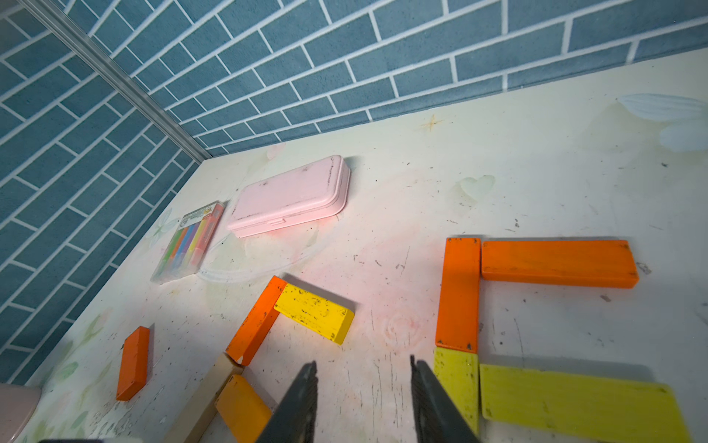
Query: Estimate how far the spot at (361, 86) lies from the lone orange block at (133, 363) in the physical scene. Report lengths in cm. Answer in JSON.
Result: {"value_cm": 50.2}
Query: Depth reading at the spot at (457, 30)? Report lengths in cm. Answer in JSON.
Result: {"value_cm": 31.6}
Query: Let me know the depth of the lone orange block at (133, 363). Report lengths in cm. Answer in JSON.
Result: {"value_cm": 32.9}
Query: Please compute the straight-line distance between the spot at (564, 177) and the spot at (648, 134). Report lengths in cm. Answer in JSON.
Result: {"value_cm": 7.3}
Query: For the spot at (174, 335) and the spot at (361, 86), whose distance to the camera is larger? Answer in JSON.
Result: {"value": "spot at (361, 86)"}
